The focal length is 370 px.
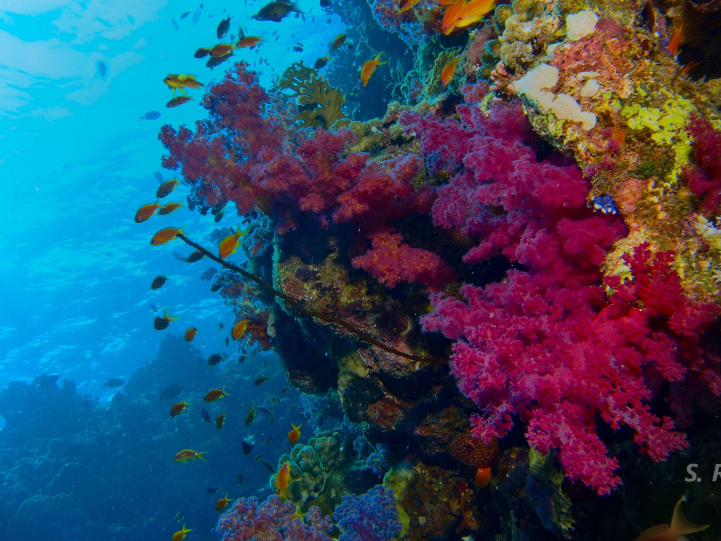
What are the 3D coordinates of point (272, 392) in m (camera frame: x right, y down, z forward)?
(-3.83, 5.30, 16.23)

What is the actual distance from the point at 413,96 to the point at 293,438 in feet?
20.8

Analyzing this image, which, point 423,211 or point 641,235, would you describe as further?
point 423,211

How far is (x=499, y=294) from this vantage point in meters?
2.41

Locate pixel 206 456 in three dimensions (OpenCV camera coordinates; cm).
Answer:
(-652, 788, 1589)

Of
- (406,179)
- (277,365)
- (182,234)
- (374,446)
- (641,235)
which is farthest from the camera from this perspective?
(277,365)

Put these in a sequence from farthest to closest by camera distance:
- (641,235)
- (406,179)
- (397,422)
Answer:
(397,422) → (406,179) → (641,235)

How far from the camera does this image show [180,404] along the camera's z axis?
7875 mm

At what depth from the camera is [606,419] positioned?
1825 mm

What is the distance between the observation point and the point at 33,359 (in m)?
41.9

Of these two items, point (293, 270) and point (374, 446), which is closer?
point (293, 270)

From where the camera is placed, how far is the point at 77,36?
85.1 ft

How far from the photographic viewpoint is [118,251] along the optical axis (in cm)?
3712

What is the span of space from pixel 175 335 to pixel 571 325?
91.9ft

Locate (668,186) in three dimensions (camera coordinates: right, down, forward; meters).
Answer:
(1.59, -0.43, 1.86)

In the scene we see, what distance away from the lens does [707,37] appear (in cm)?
231

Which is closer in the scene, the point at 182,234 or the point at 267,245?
the point at 182,234

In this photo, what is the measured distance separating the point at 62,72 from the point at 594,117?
36.3 m

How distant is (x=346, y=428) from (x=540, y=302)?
5620 mm

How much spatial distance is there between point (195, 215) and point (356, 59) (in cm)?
2765

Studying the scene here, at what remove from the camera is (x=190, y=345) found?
85.3 ft

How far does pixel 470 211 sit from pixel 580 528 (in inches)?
92.5

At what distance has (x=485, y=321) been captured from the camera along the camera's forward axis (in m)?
2.38
